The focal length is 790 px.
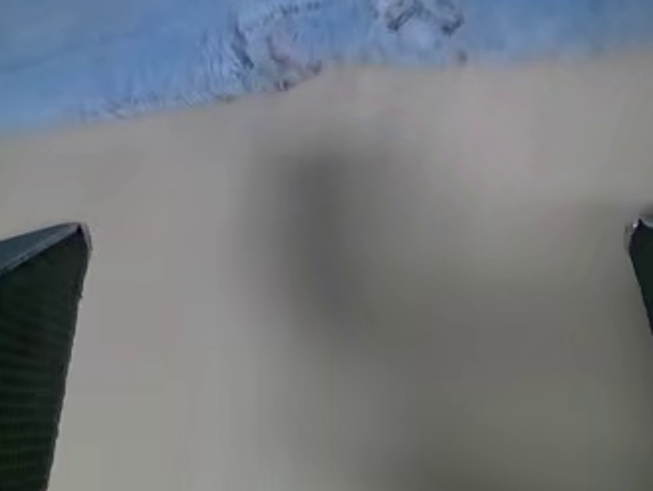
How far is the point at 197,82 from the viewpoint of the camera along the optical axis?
0.494ft

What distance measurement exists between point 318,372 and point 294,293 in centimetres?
1.4

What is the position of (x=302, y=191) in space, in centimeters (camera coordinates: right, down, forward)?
(-0.4, -0.9, 13.2)

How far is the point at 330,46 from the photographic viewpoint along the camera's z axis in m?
0.135

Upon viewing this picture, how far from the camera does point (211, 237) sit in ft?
0.461

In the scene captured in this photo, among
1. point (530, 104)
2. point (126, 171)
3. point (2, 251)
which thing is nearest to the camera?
point (2, 251)

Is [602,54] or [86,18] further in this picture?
[86,18]

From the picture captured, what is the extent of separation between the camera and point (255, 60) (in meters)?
0.143

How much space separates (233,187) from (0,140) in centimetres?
8.2

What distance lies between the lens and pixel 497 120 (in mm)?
115

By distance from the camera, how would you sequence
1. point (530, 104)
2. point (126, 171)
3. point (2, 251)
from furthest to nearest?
point (126, 171) → point (530, 104) → point (2, 251)

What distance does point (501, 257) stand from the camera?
0.111m

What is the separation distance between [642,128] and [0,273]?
0.080 metres

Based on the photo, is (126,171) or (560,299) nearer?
(560,299)

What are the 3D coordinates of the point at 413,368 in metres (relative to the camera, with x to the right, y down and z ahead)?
(0.012, 0.017, 0.114)

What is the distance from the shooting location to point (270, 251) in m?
0.133

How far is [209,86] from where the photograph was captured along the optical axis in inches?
5.86

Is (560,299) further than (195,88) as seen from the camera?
No

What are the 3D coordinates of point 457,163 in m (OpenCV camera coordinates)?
(0.019, -0.012, 0.117)

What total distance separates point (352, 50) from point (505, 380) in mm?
60

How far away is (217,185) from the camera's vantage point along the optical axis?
14.3cm
